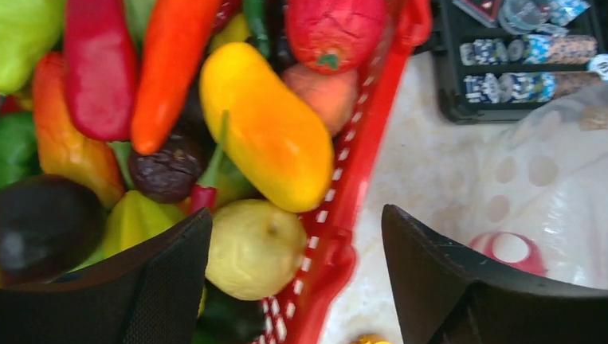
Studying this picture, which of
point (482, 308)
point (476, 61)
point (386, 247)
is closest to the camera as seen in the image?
point (482, 308)

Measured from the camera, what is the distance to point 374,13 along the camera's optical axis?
206mm

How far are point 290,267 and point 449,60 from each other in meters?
0.362

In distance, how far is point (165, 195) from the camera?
0.215 metres

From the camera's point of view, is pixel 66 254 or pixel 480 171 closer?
pixel 66 254

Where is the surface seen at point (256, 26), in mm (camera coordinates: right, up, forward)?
(-34, 102, 240)

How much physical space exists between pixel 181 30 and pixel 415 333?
0.206 metres

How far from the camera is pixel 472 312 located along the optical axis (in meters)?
0.070

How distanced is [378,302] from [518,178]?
0.704 feet

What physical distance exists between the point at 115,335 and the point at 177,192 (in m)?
0.156

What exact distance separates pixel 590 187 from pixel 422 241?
259 mm

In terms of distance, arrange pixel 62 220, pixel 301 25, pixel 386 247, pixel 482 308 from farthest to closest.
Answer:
1. pixel 301 25
2. pixel 62 220
3. pixel 386 247
4. pixel 482 308

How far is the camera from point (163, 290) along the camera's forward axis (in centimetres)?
8.9

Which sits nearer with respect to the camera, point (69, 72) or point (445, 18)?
point (69, 72)

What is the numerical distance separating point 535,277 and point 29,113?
0.999 ft

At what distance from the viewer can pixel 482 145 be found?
482 mm

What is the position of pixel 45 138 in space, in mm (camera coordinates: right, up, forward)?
(-166, 21, 216)

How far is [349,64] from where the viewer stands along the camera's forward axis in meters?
0.220

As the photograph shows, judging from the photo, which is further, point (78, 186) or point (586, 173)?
point (586, 173)

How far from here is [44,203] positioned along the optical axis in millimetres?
175

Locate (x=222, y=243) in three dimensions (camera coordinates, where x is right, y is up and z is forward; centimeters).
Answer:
(-5.1, -4.5, 21.6)

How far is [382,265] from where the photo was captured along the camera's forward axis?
43.8 centimetres

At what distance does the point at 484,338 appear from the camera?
0.066 meters
